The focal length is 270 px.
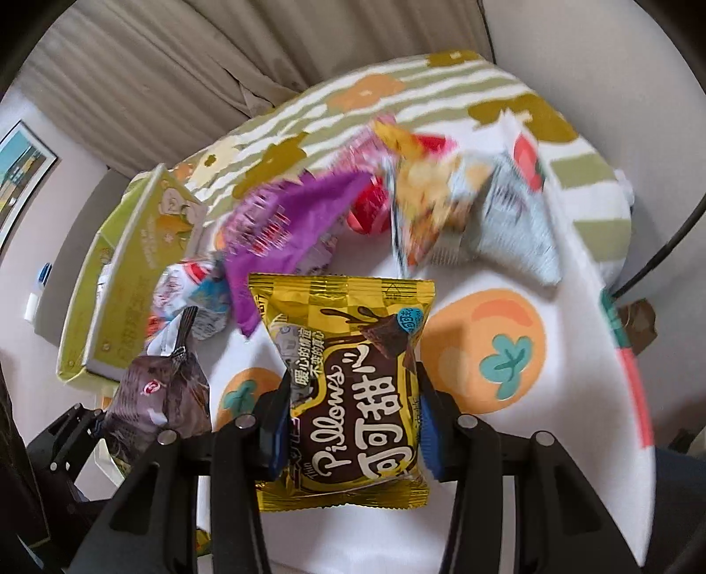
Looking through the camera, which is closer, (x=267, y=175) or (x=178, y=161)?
(x=267, y=175)

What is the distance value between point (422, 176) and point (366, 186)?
1.36 inches

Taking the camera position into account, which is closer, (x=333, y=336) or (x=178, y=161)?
(x=333, y=336)

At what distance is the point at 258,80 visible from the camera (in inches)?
33.64

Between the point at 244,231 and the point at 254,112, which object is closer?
the point at 244,231

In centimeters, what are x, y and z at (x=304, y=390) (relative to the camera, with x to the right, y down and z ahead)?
(-1.7, 3.2, 9.0)

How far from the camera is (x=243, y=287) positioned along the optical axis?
6.54 inches

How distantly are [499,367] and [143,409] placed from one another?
20.0 cm

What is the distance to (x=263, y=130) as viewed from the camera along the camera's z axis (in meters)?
0.905

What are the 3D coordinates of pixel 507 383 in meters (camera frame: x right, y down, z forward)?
(0.091, 0.049, 0.137)

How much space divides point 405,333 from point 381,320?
0.035 ft

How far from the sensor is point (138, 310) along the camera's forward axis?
222 millimetres

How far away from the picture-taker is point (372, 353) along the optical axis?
0.099 meters

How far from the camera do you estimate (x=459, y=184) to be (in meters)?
0.124

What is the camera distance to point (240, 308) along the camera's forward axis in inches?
6.54

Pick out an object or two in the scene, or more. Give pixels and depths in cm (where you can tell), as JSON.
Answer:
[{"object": "tablecloth", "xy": [486, 353], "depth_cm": 14.9}, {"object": "pale blue chips bag", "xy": [463, 221], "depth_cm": 12.8}, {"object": "black cable", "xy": [665, 250]}, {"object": "dark bag", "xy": [163, 398], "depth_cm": 10.6}]

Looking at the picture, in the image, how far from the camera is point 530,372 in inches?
5.24

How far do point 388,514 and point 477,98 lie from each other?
803 mm
